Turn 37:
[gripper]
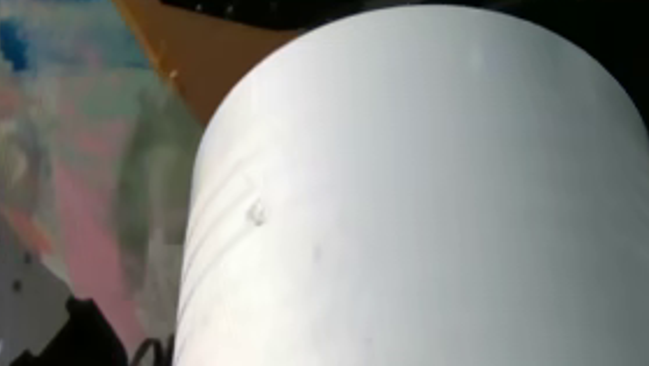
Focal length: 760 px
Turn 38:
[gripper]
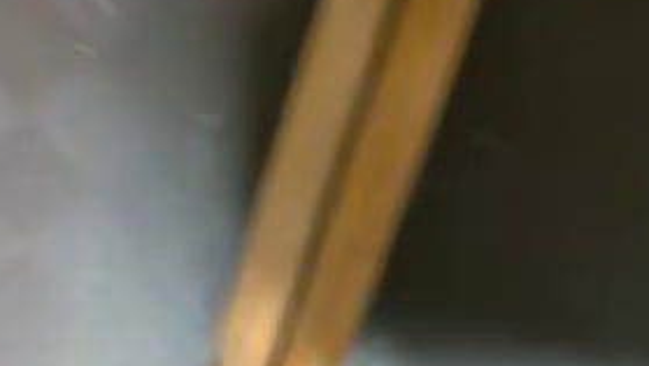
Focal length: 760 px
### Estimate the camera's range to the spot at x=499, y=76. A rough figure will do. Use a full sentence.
The spot at x=499, y=76 appears at a camera distance of 9 cm.

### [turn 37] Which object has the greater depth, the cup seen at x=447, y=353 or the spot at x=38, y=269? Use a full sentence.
Of the cup seen at x=447, y=353 and the spot at x=38, y=269, the one sitting further away is the spot at x=38, y=269.

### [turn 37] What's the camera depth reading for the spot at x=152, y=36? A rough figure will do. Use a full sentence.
The spot at x=152, y=36 is at a depth of 108 cm.

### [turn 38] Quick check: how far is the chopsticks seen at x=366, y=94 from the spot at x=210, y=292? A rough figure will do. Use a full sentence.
In the real scene, the chopsticks seen at x=366, y=94 and the spot at x=210, y=292 are separated by 3 cm, point to point.

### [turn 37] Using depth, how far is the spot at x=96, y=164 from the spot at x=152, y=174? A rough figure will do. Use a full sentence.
Measured in 3D, the distance from the spot at x=96, y=164 to the spot at x=152, y=174 is 8 cm.

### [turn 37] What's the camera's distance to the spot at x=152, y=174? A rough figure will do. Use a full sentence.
Looking through the camera, the spot at x=152, y=174 is about 119 cm away.

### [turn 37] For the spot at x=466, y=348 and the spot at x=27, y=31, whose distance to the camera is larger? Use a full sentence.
Of the spot at x=466, y=348 and the spot at x=27, y=31, the more remote from the camera is the spot at x=27, y=31.

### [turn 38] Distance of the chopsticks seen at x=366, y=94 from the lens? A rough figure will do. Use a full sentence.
The chopsticks seen at x=366, y=94 lies at roughly 9 cm from the camera.

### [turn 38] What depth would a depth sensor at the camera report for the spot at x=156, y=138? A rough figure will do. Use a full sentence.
The range from the camera to the spot at x=156, y=138 is 10 cm.

